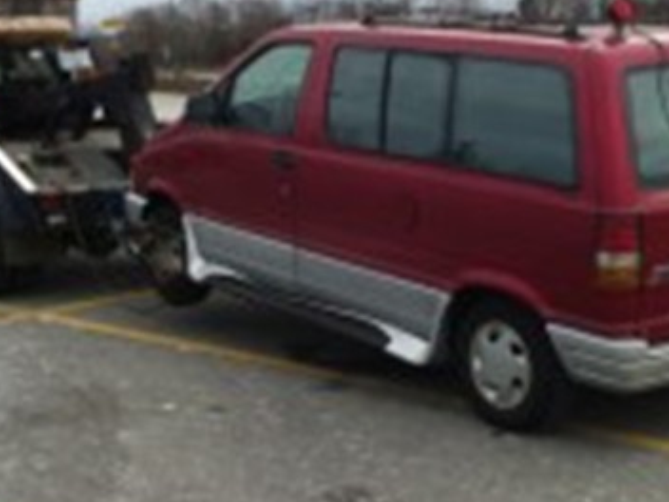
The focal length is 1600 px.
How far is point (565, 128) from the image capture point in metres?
6.42

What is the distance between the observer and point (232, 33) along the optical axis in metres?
49.4

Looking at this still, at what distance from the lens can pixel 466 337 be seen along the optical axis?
700cm

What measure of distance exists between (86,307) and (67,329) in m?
0.66

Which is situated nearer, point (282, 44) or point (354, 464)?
point (354, 464)

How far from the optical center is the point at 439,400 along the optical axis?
747 cm

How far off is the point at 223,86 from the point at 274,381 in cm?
163

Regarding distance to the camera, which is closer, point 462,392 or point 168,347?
point 462,392

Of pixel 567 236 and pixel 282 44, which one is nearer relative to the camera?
pixel 567 236

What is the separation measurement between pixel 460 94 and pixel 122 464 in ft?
7.03

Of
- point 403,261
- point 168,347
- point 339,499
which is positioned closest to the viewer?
point 339,499

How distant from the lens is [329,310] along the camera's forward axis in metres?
7.71

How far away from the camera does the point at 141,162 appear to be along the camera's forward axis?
913cm

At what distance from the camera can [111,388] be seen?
7961 millimetres

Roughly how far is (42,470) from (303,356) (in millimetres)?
2185

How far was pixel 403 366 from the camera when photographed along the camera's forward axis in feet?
26.7

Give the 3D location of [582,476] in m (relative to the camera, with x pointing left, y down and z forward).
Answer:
(-0.98, 0.89, 6.30)

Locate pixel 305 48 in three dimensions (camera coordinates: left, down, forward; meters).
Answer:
(0.15, -1.00, 7.91)

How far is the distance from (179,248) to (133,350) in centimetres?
63

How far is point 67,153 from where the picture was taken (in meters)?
10.7

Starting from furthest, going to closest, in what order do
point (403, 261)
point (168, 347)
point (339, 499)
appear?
point (168, 347), point (403, 261), point (339, 499)

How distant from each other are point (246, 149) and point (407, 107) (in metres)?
1.23

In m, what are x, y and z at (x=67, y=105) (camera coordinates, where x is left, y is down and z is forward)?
(1.84, -1.00, 11.04)
